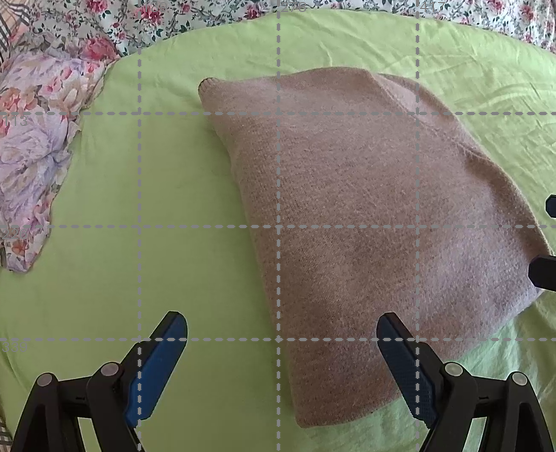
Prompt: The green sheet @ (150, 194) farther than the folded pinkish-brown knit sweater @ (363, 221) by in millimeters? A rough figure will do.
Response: 105

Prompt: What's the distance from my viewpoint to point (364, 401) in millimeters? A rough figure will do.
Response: 118

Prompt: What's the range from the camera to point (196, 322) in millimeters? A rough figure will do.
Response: 191

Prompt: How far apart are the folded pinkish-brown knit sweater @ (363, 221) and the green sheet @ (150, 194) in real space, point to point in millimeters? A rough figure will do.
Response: 217

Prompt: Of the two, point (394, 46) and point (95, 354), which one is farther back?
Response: point (394, 46)

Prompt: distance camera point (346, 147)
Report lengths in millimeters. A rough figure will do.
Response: 179

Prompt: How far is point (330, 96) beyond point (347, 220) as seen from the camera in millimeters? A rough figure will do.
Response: 71

